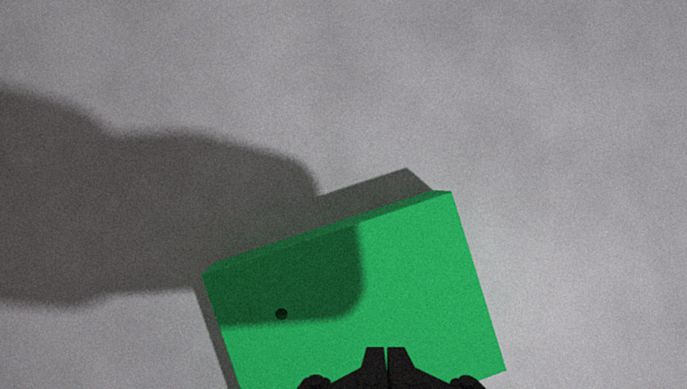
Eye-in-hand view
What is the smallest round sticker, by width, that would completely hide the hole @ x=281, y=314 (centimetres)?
0.5 cm.

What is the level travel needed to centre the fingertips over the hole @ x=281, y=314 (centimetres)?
3.5 cm.

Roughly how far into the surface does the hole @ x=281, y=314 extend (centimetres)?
0.7 cm.

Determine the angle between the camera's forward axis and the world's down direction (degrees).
6°.

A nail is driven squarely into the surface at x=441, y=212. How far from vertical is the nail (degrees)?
0°.

